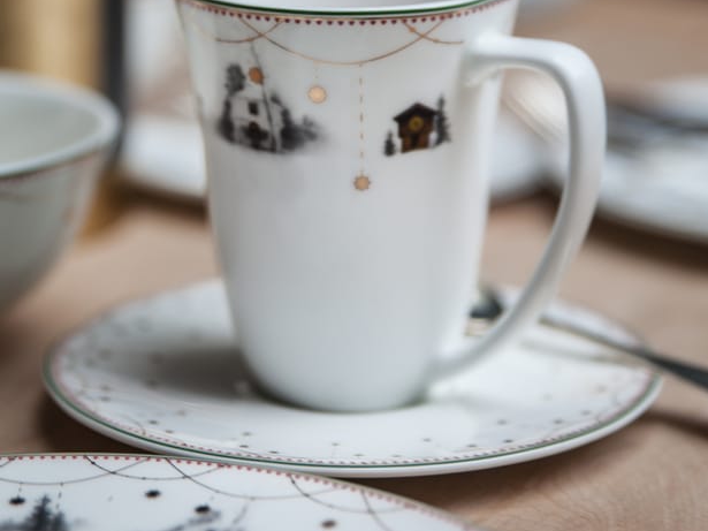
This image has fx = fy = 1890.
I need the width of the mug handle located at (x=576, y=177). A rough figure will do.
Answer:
Approximately 41 mm.
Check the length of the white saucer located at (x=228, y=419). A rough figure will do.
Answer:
About 151 mm.
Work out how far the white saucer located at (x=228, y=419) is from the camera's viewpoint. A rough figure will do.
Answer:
Close to 471 mm.
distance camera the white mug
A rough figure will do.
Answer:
That's 462 mm.
